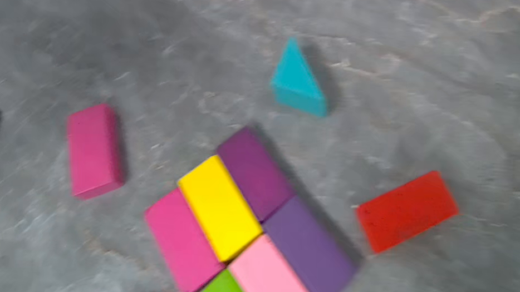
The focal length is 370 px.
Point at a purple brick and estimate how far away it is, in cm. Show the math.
Position in the image: (303, 240)
Edges: (292, 267), (331, 236)
Size in pixels = √((331 − 292)² + (267 − 236)²) = 50 px
Physical size ≈ 3.0 cm
Depth = focal length × physical size / size in pixels = 370 × 3.0 / 50 = 22.2 cm
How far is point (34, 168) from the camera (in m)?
0.282
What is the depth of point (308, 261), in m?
0.233
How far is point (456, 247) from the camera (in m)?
0.246
